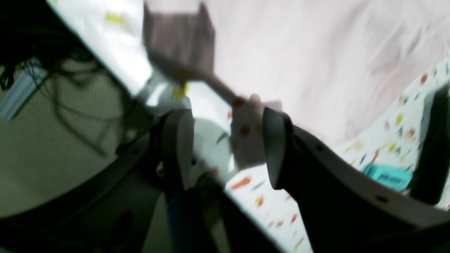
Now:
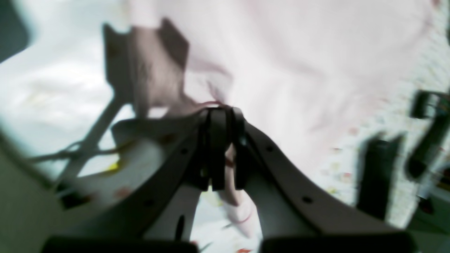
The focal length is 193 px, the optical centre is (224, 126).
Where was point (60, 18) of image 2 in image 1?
out of view
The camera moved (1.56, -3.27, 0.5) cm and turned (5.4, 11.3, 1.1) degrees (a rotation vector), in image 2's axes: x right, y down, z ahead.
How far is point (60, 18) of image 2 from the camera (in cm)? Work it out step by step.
Same point in image 1: out of view, so can't triangulate
Depth by eye ≈ 9.6 cm
